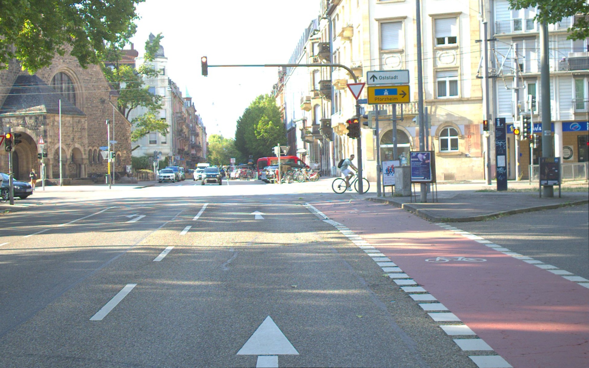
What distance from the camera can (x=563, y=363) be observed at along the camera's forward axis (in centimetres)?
786

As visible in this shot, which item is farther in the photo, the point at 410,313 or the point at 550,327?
the point at 410,313

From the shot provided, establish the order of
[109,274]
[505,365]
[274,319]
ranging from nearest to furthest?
[505,365] → [274,319] → [109,274]

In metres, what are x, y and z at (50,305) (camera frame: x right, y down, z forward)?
(-2.52, 1.30, 10.95)

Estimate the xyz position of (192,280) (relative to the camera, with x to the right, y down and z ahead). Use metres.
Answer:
(-1.25, 1.25, 13.20)

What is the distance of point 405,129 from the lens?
74.8 m

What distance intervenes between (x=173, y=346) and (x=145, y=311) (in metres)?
2.13

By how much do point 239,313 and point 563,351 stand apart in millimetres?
3333

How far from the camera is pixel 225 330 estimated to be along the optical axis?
9306 millimetres

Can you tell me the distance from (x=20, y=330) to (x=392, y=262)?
6799 millimetres

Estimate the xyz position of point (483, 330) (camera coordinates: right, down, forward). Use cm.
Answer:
(169, 132, 932)

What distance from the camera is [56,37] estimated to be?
4857cm

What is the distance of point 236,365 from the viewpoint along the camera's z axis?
7.80m

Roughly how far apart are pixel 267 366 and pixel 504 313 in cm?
349

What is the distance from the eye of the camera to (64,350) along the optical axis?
8377mm

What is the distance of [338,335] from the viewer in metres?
9.16

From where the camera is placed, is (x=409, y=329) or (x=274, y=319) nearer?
(x=409, y=329)

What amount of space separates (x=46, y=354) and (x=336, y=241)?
11.1m

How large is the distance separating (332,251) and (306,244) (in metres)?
1.59

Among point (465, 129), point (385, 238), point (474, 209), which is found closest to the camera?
point (385, 238)

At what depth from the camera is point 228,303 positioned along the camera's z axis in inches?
433

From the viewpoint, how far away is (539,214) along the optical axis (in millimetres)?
25787
